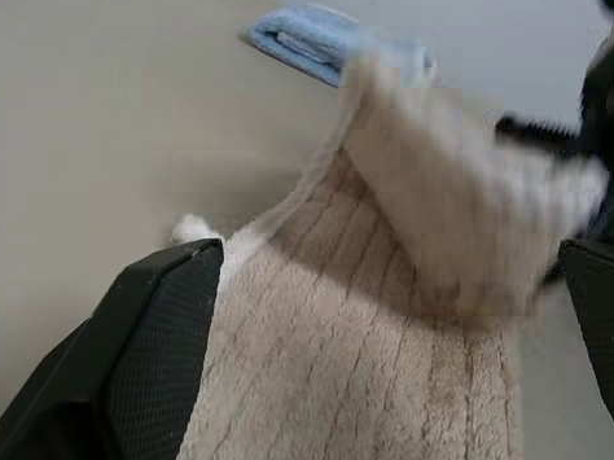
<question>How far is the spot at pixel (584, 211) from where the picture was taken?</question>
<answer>Around 17.3 centimetres.</answer>
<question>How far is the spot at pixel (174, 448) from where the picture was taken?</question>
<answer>Around 7.8 centimetres.</answer>
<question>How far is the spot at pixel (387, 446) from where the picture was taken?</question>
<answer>Around 15.3 centimetres.</answer>
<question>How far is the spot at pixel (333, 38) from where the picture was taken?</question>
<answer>Around 47.0 centimetres.</answer>
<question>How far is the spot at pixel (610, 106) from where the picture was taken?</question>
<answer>Around 18.3 centimetres.</answer>
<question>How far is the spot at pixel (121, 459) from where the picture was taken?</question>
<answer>Around 6.3 centimetres.</answer>
